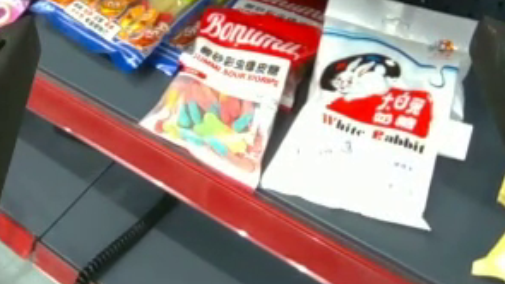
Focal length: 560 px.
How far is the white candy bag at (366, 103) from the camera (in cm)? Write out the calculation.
Physical span ≈ 12.7 cm
Opposite edges: (310, 88), (452, 127)
Span in the image = √((452 − 310)² + (127 − 88)²) = 147 px
Distance = focal length × physical span / span in the image = 560 × 12.7 / 147 = 48.4 cm
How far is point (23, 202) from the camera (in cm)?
96.3
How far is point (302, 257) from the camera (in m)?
0.477
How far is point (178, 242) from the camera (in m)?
0.902
